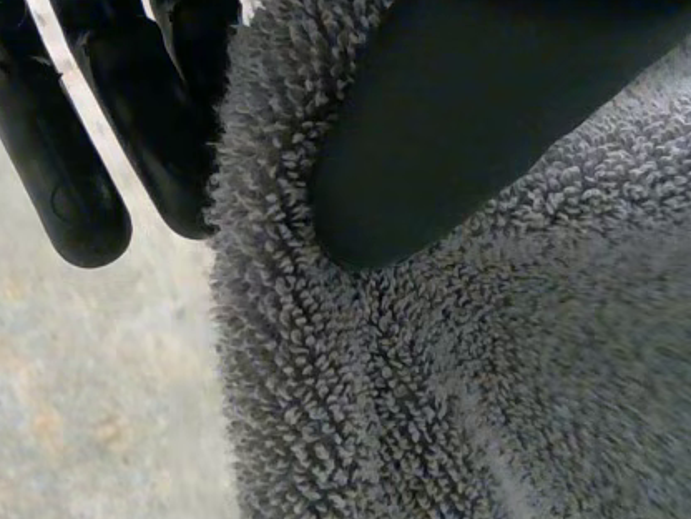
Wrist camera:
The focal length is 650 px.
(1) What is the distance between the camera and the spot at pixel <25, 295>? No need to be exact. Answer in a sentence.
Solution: The camera is 649 millimetres from the spot at pixel <25, 295>.
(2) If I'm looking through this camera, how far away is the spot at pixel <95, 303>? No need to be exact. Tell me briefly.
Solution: Looks like 665 millimetres.
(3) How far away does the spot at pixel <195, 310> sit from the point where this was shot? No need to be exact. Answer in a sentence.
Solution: The camera is 690 millimetres from the spot at pixel <195, 310>.
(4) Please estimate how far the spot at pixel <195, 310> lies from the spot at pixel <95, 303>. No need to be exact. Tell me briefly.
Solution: roughly 105 millimetres
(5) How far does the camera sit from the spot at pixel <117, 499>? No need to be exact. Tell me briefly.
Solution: Roughly 636 millimetres from the viewpoint.
